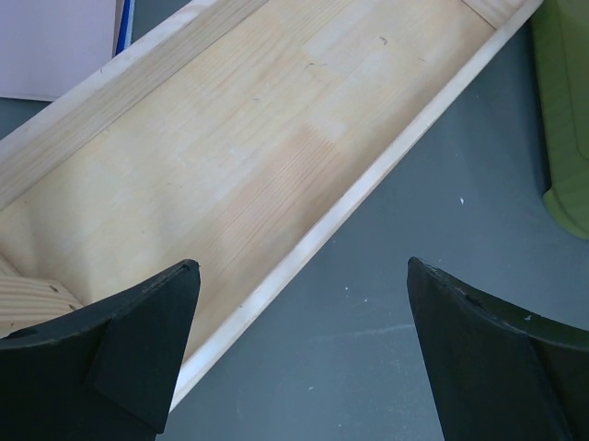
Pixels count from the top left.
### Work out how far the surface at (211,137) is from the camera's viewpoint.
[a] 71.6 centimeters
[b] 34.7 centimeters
[b] 34.7 centimeters

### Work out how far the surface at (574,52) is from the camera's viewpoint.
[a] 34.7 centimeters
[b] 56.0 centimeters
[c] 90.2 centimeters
[a] 34.7 centimeters

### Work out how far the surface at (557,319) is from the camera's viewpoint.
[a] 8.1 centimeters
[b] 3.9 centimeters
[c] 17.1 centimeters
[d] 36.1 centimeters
[d] 36.1 centimeters

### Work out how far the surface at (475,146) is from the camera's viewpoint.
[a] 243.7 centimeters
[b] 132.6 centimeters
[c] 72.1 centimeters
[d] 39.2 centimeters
[d] 39.2 centimeters

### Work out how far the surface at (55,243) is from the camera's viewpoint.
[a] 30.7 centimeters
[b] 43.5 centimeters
[a] 30.7 centimeters

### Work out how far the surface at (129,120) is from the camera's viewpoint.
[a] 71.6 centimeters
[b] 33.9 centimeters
[b] 33.9 centimeters

